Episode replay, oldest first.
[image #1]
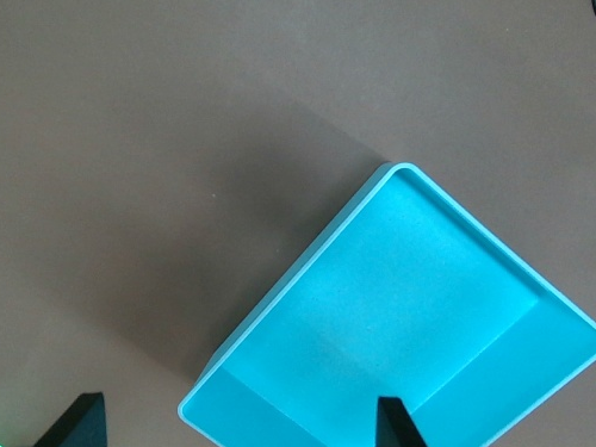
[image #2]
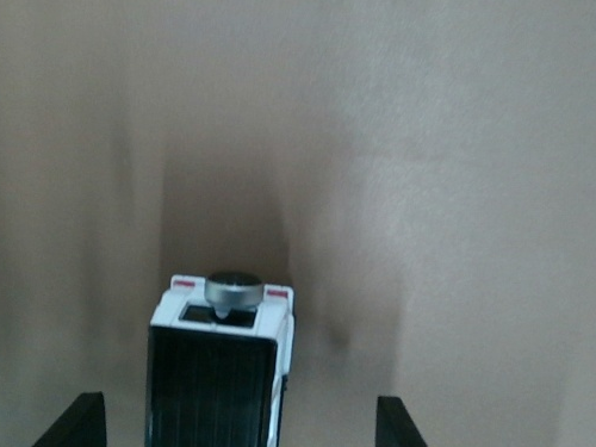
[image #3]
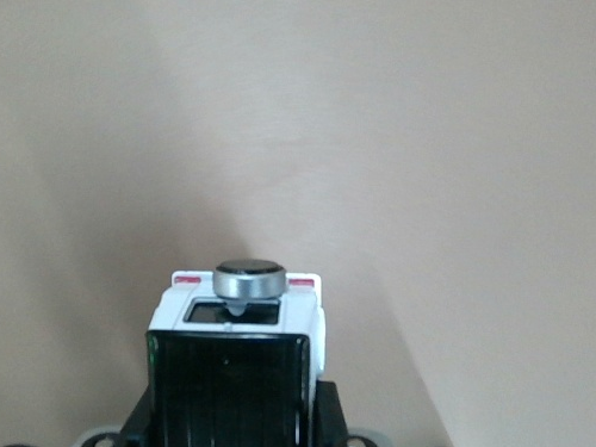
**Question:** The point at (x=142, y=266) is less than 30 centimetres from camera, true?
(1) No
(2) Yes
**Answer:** 2

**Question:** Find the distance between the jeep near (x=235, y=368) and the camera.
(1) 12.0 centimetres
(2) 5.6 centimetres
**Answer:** 1

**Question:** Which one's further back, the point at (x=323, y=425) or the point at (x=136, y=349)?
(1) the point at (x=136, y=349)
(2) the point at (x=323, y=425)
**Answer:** 1

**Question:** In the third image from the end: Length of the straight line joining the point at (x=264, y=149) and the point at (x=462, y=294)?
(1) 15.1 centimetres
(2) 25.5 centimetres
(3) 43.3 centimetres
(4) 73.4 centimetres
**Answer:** 2

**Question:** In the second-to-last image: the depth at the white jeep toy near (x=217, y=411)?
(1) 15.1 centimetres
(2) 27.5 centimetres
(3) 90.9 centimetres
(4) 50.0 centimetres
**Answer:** 1

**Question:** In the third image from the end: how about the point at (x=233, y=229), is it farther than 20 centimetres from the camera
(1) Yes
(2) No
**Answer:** 1

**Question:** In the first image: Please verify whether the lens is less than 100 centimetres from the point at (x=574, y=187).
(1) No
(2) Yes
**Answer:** 2

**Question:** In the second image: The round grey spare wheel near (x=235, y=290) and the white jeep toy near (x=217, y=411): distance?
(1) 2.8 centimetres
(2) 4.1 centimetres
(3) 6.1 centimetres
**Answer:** 2

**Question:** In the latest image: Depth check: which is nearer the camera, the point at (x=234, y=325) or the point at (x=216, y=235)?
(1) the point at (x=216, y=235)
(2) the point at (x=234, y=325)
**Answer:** 2

